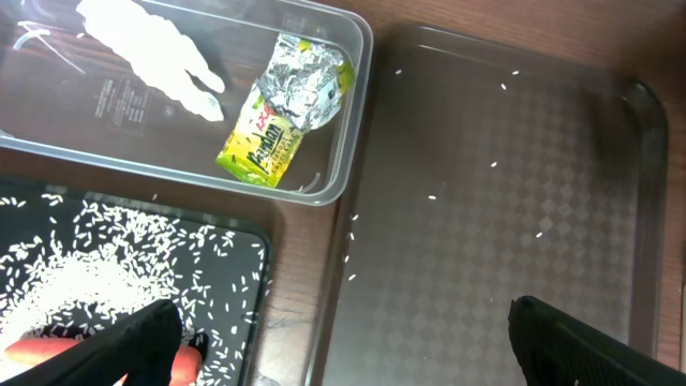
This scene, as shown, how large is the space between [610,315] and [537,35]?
279 millimetres

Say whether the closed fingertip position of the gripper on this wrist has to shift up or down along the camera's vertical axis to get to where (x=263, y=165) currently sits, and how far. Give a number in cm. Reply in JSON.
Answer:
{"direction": "up", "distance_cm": 5.8}

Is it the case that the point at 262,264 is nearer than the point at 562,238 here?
Yes

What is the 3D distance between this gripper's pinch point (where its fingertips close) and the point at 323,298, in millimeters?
208

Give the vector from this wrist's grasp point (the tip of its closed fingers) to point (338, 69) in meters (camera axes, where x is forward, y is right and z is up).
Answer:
(0.136, -0.004, 0.116)

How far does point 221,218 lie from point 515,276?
26.4 cm

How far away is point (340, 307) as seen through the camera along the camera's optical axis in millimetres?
294

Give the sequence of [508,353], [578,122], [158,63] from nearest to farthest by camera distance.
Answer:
[158,63] < [508,353] < [578,122]

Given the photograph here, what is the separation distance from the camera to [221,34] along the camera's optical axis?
27.2 cm

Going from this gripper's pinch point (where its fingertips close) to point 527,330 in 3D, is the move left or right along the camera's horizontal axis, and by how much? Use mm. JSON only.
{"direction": "right", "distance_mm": 47}

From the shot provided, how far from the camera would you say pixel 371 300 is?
0.297 meters

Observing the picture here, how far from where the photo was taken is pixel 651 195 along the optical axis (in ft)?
1.097

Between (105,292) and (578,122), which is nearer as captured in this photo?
(105,292)

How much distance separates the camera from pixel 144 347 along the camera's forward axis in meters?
0.079

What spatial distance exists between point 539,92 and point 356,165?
198 millimetres

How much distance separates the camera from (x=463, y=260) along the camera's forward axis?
0.310 m

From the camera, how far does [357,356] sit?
291mm

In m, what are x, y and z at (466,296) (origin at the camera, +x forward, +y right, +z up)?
(0.306, 0.106, -0.091)

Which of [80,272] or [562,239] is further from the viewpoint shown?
[562,239]

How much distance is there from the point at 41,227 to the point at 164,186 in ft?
0.332

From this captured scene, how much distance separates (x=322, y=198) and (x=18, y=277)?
0.263m

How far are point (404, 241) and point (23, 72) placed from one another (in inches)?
14.22

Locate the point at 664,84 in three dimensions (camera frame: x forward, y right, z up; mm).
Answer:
(358, 330, 113)

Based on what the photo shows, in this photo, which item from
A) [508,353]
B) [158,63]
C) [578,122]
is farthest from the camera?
[578,122]

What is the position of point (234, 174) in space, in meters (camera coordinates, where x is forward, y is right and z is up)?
(0.299, -0.096, 0.017)

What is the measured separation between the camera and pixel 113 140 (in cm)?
29.6

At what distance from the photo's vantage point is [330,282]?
11.68 inches
